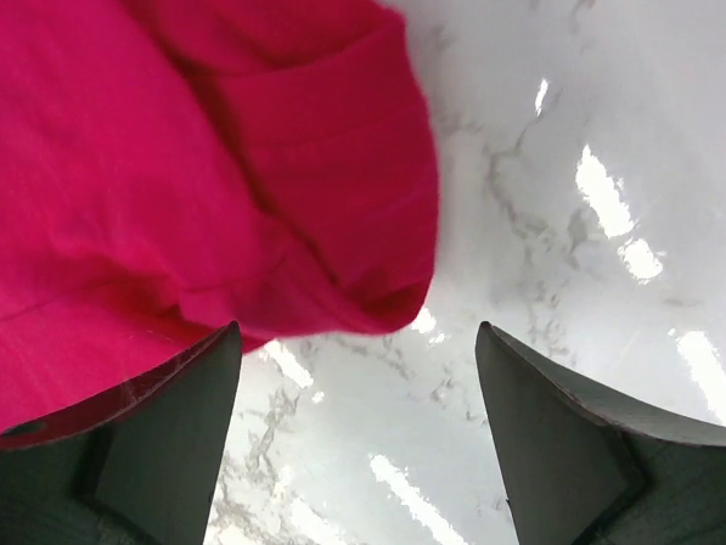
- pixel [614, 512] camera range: 7 cm.
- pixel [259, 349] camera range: 20 cm.
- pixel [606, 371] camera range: 17 cm.
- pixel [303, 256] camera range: 16 cm.
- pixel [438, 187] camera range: 15 cm.
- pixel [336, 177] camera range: 15 cm.
